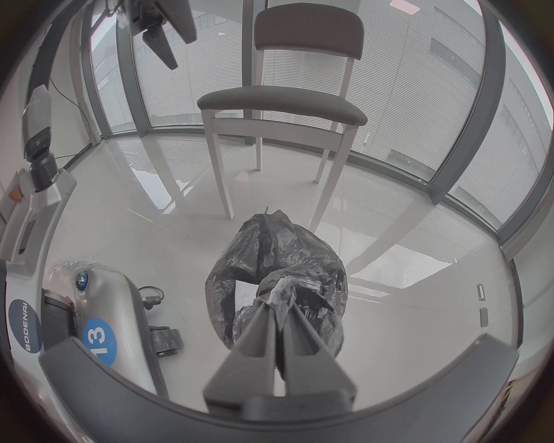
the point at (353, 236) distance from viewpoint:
591 millimeters
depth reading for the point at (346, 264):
513 millimeters
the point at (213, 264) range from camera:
481 millimeters
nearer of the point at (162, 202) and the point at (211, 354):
the point at (211, 354)
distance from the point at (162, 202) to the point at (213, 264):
469 millimeters
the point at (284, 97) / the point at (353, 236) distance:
559 millimeters
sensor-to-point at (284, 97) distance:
231 millimeters
